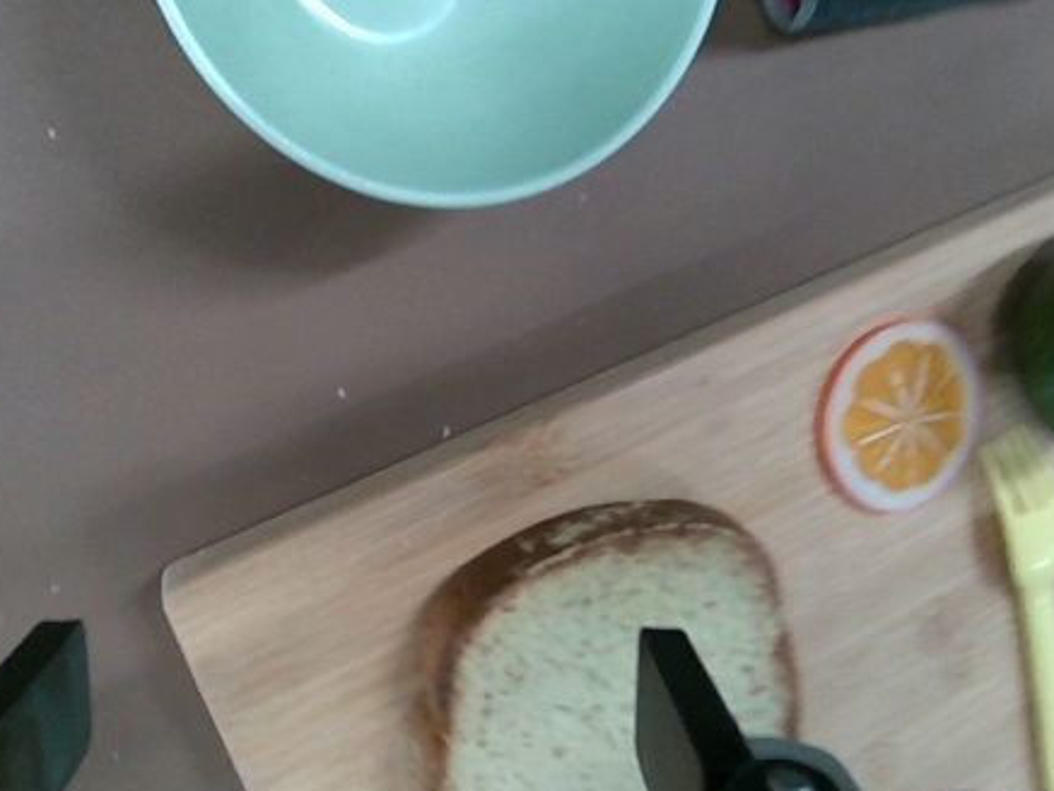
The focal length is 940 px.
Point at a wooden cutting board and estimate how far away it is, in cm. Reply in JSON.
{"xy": [290, 618], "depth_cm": 23.5}
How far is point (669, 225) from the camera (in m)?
0.264
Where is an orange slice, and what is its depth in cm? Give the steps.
Pixel: (900, 391)
Opposite edges: (899, 321), (899, 507)
Span in pixels = 507 - 321 = 186 px
Real span: about 5.7 cm
Distance = focal length * real span / span in pixels = 940 * 5.7 / 186 = 28.8 cm
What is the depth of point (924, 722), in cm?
30.5
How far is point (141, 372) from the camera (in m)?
0.227
